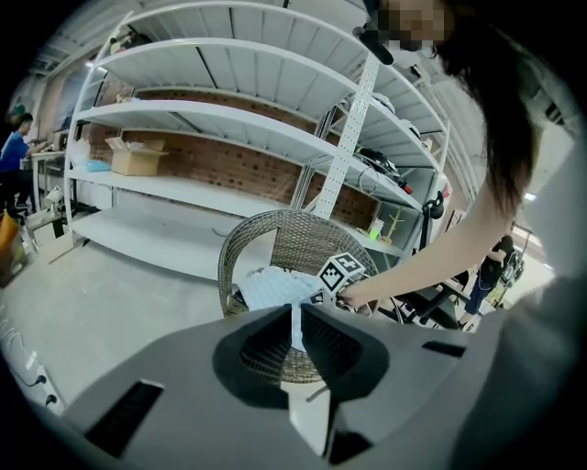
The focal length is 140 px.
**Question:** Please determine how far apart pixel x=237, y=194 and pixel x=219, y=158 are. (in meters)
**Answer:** Between pixel x=237, y=194 and pixel x=219, y=158, the distance is 0.447 m.

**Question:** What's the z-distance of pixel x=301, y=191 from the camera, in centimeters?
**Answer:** From the lens, pixel x=301, y=191 is about 123.4 cm away.

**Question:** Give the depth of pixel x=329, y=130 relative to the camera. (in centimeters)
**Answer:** In camera coordinates, pixel x=329, y=130 has a depth of 108.0 cm.

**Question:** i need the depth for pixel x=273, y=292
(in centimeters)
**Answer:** Pixel x=273, y=292 has a depth from the camera of 43.0 cm.

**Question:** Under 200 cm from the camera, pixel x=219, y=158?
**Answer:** Yes

